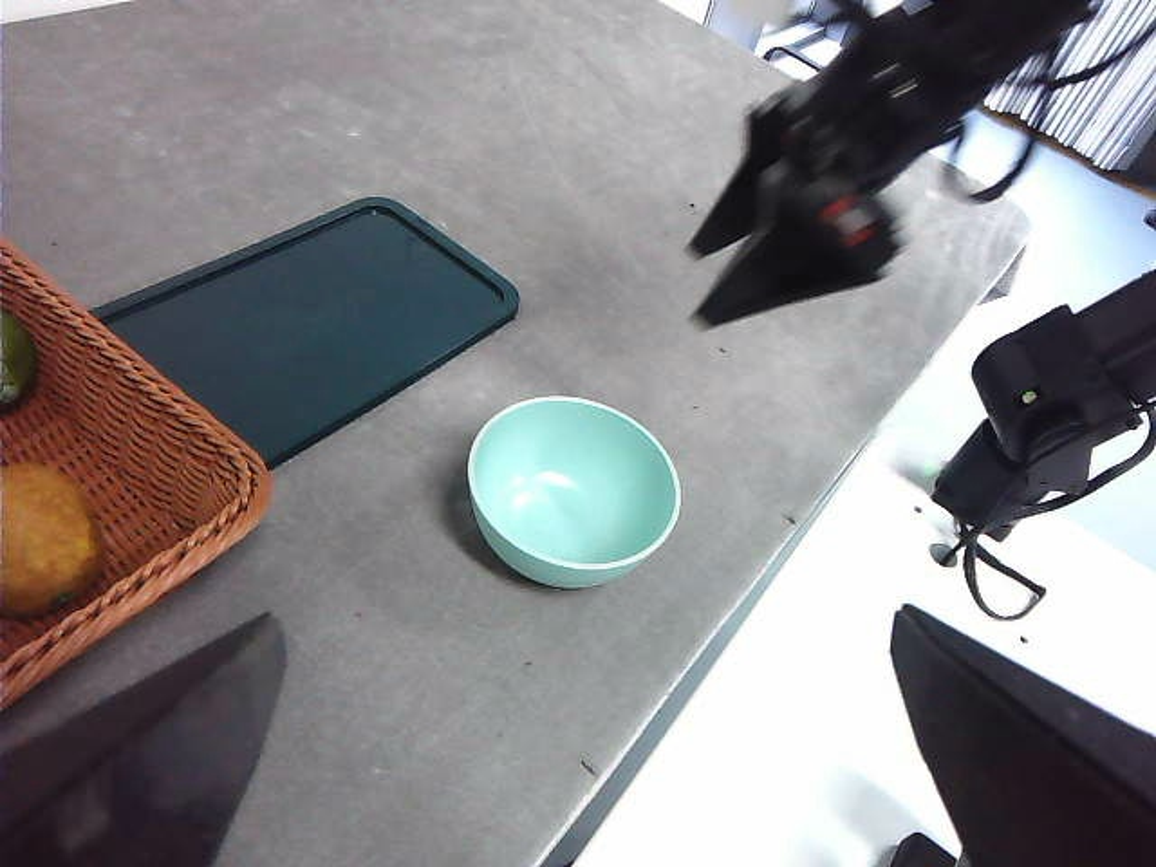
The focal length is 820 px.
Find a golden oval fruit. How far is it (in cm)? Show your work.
Location: (15, 360)
Opposite edges: (18, 320), (18, 401)
Size in pixels = 401 - 320 = 81 px
True size ~ 4.3 cm
Depth = focal length * true size / size in pixels = 820 * 4.3 / 81 = 43.5 cm
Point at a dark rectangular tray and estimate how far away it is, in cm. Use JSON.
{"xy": [316, 316], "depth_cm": 55.8}
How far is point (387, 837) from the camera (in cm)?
36.4
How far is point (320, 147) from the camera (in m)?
0.695
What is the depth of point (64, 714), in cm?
36.6
